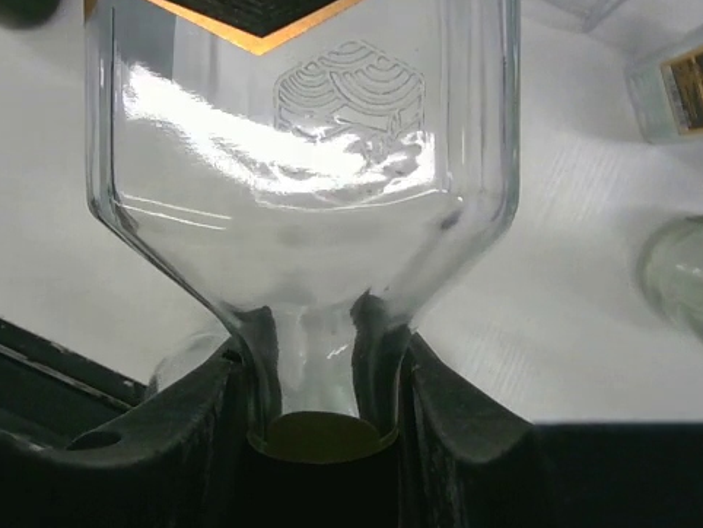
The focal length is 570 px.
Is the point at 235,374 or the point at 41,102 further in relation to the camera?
the point at 41,102

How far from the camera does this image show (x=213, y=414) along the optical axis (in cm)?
9.0

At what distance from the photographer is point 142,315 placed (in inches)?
18.88

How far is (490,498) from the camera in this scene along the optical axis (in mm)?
48

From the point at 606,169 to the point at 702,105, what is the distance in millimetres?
109

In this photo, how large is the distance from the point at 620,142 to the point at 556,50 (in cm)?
8.1

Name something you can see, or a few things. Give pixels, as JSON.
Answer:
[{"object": "clear glass black-labelled bottle", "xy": [305, 146]}]

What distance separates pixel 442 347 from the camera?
1.484 ft

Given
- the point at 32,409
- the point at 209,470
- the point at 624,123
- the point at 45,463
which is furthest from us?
the point at 32,409

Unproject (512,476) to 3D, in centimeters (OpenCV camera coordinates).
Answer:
(1.2, 1.6, 4.4)

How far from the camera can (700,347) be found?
428 millimetres

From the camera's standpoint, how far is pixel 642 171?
0.41m

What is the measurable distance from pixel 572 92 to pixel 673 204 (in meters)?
0.11

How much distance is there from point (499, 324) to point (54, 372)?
381 millimetres

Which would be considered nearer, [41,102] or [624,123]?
[624,123]

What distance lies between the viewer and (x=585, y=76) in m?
0.40

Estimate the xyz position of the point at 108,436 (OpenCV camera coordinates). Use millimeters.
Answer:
(-32, 23, 76)

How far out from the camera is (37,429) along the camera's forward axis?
51.0cm
